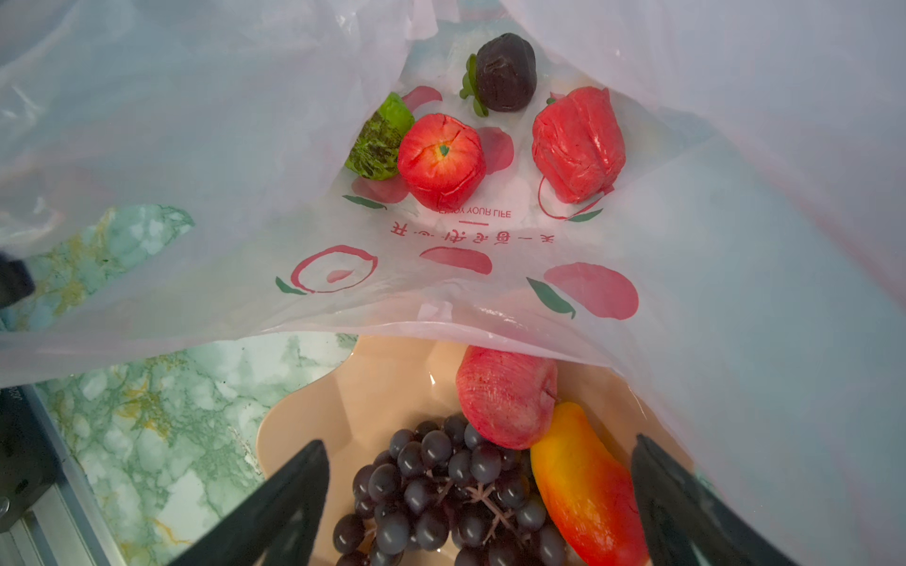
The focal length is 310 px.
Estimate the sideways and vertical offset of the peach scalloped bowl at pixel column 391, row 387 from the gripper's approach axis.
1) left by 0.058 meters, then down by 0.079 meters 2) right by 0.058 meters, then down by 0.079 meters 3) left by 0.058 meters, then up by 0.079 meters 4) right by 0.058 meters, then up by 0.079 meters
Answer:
1
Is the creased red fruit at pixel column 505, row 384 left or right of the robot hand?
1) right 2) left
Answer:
1
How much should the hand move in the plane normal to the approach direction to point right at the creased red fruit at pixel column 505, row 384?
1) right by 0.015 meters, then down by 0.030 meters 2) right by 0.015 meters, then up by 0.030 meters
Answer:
1
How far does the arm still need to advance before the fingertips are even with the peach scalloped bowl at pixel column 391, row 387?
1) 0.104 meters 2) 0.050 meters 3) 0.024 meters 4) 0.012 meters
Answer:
1
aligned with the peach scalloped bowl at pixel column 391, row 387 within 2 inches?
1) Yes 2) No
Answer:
2
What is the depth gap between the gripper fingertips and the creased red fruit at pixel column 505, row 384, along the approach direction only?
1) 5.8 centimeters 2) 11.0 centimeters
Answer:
1
